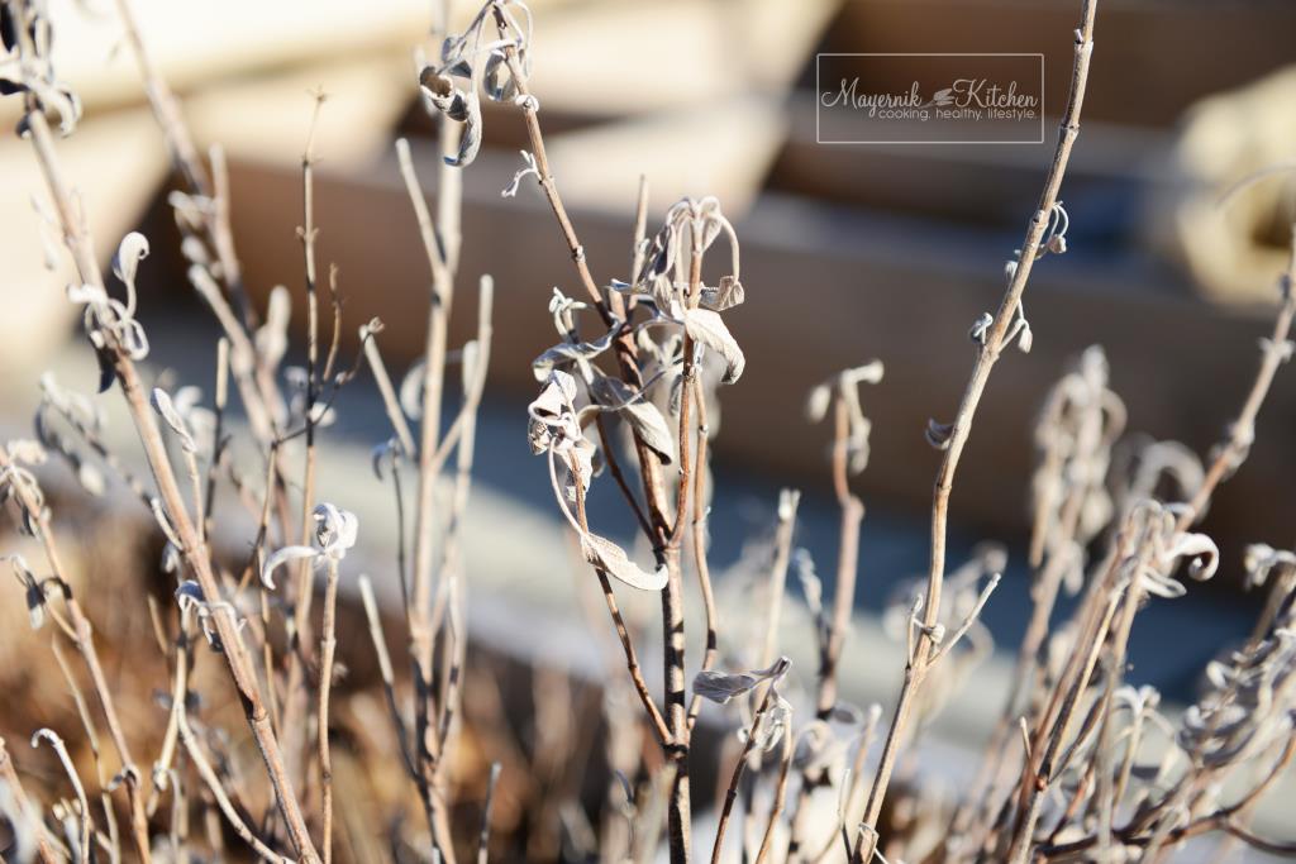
Find the depth of the silvery green leaf at column 737, row 682. I need it in meters.
0.55
I'd like the real length of the withered gray leaf at column 637, row 415, please. I need it in meters.
0.03
How far does the withered gray leaf at column 637, row 415 lie from the point of view of this shot? I need it in meters.
0.52
Estimate the physical length of the silvery green leaf at column 737, row 682 from the picture. I need it in meters.
0.03
